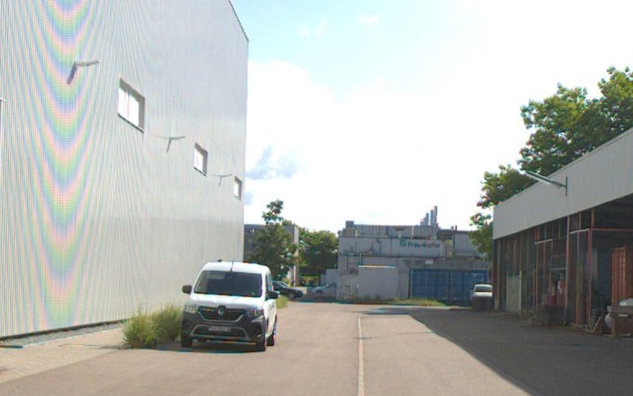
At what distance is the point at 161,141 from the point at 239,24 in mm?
26310

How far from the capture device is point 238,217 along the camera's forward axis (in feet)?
231

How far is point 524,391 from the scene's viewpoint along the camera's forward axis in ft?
58.7

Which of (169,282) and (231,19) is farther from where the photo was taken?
(231,19)

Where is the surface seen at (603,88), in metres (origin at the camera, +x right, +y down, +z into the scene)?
(17.77, -6.48, 79.15)

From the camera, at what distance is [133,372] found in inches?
787

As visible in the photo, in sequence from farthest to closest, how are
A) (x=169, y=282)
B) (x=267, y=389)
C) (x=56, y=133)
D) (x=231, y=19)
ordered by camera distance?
(x=231, y=19) > (x=169, y=282) > (x=56, y=133) > (x=267, y=389)

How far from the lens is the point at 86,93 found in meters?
31.5

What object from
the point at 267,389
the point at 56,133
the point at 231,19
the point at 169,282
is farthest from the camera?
the point at 231,19

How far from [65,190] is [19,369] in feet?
34.5

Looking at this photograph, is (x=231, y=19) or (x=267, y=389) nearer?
(x=267, y=389)

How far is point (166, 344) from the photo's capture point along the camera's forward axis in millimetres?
27966

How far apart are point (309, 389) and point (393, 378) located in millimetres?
2527

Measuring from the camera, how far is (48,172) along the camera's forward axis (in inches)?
1097

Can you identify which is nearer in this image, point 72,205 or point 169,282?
point 72,205

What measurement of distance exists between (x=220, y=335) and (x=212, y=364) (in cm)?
345

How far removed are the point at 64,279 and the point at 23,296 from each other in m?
3.64

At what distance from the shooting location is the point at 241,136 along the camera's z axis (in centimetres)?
7170

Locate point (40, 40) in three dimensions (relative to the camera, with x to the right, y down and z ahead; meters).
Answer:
(-5.71, -3.10, 27.10)

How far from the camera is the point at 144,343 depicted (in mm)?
25917

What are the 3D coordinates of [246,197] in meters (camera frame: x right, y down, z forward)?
(-4.01, -0.03, 73.57)

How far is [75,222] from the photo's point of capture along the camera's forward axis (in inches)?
1202

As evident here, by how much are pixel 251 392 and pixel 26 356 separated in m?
5.82
